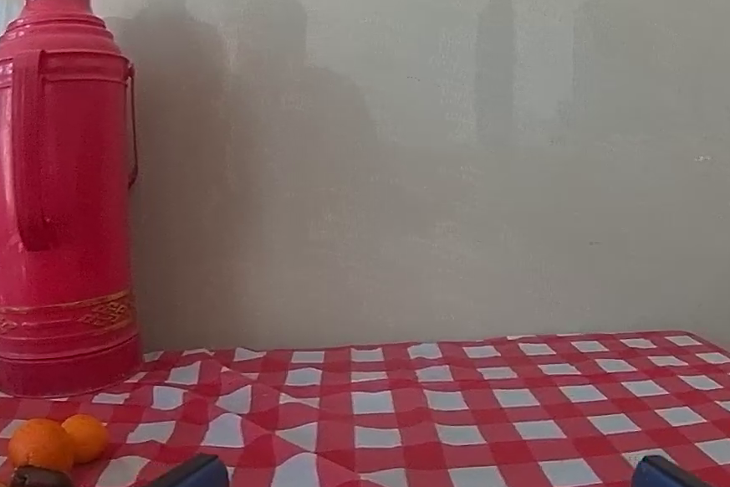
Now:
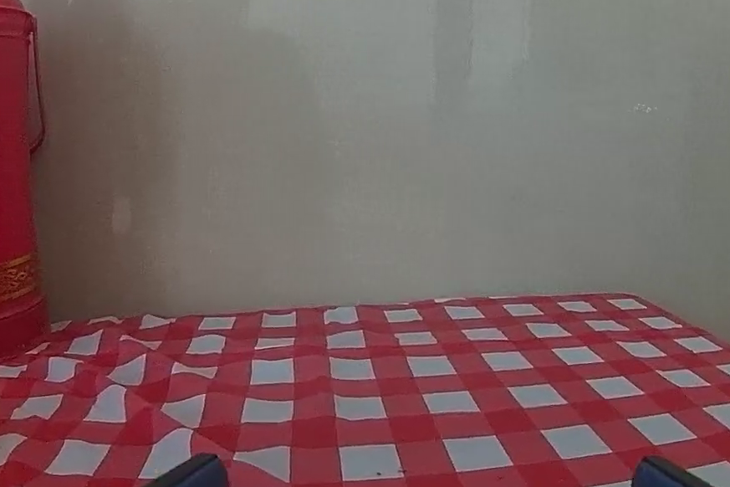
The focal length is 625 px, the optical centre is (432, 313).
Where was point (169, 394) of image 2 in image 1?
[280, 422]
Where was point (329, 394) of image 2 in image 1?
[425, 423]
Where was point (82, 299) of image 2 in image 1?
[173, 331]
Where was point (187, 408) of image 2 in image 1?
[301, 435]
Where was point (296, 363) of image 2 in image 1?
[393, 395]
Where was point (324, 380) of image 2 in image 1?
[420, 410]
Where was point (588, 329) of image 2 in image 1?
[651, 364]
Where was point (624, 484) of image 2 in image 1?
out of view
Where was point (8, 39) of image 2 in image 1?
[110, 83]
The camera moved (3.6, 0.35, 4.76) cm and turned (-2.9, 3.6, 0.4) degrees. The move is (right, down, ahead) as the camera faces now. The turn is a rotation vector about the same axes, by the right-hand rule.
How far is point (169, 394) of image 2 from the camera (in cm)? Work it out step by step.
Same point in image 1: (280, 422)
Lens distortion: too large to triangulate
Depth ≈ 37.6 cm
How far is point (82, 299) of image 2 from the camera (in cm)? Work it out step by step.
Same point in image 1: (173, 331)
Lens distortion: too large to triangulate
Depth ≈ 54.8 cm
